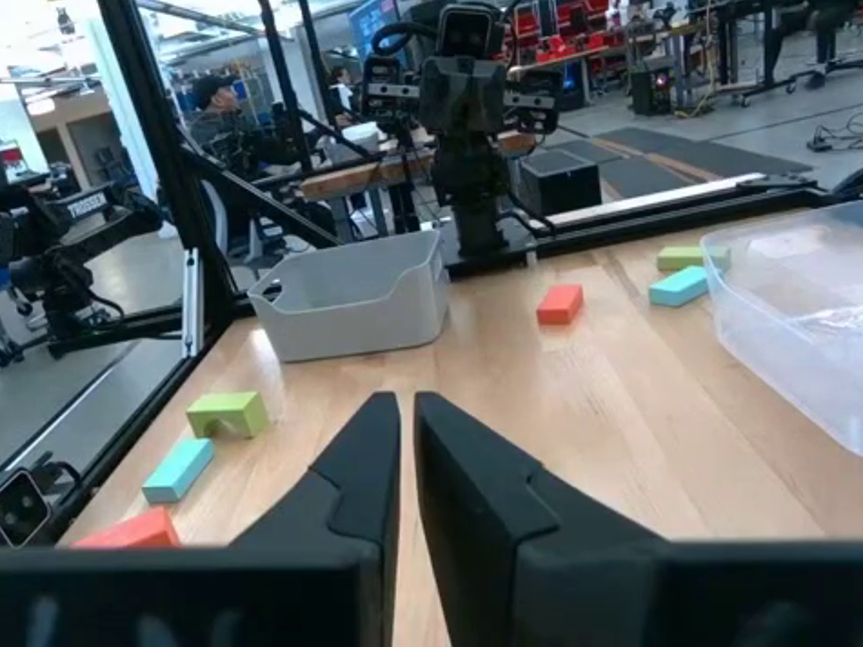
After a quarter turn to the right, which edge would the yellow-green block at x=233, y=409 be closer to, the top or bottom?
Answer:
Top.
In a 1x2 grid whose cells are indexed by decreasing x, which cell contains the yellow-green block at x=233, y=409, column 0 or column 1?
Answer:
Column 1.
